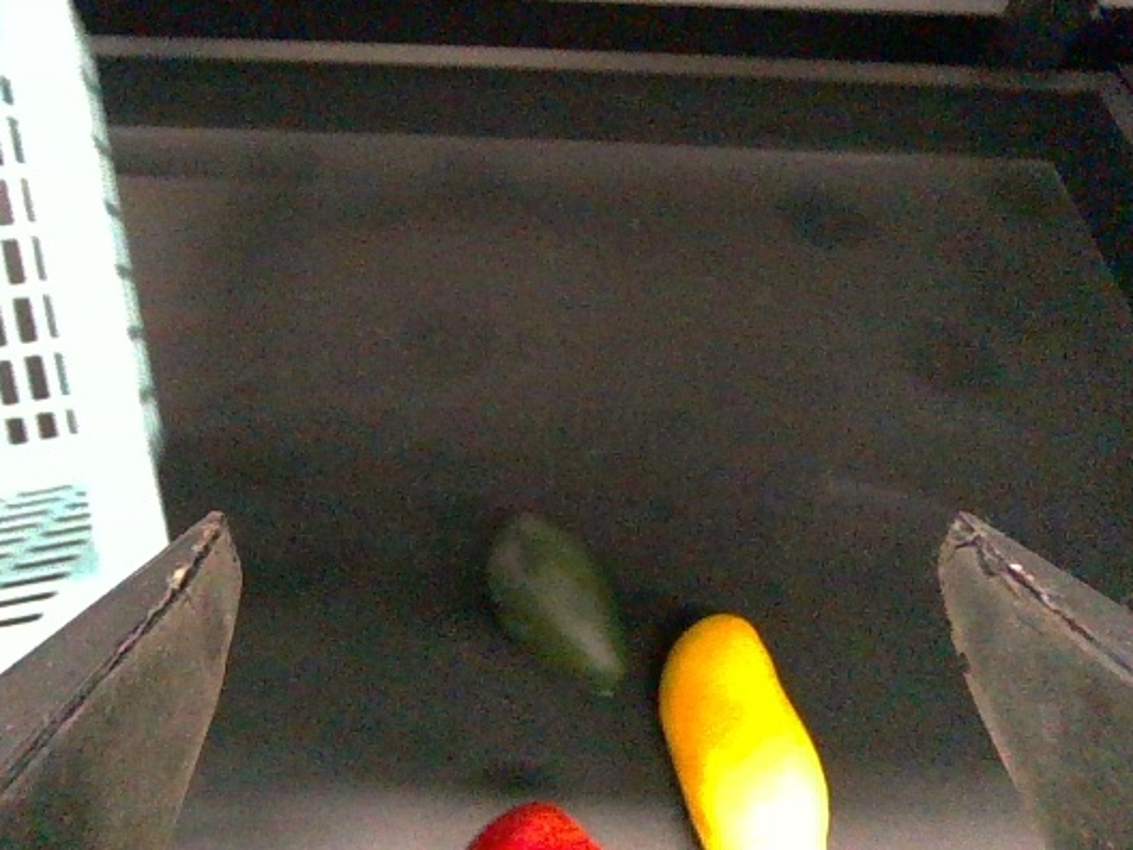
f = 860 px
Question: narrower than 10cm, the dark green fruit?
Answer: Yes

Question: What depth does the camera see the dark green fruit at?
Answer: 42.2cm

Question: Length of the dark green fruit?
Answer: 8.5cm

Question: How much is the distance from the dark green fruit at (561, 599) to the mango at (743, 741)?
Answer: 10.3cm

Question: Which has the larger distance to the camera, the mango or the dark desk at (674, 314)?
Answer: The dark desk

